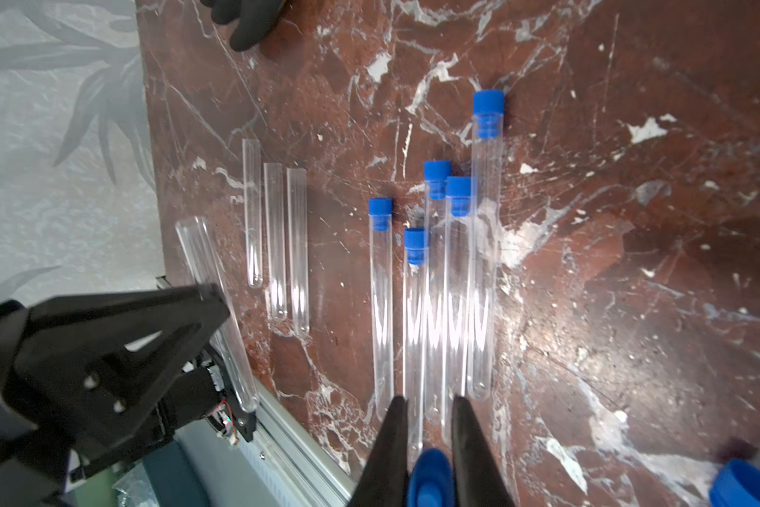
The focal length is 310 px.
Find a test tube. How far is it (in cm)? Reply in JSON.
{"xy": [488, 99], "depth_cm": 15.0}
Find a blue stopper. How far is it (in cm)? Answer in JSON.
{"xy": [741, 488], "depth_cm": 11.2}
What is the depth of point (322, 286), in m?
0.279
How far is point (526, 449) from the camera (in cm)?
17.8
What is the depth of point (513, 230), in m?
0.166
